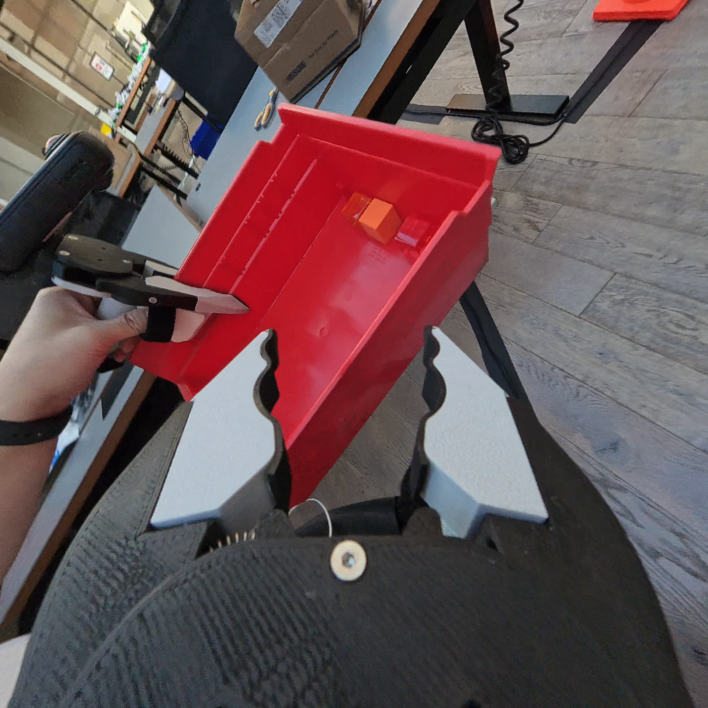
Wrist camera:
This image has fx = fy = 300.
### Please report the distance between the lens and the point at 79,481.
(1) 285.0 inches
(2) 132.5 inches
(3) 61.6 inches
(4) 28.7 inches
(4)

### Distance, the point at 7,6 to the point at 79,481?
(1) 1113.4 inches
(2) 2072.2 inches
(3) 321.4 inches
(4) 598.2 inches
(3)

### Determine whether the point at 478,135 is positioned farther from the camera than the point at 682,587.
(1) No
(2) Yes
(2)

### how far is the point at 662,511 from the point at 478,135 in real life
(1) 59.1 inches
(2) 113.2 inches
(1)

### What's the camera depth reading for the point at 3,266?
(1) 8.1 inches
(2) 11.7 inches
(1)

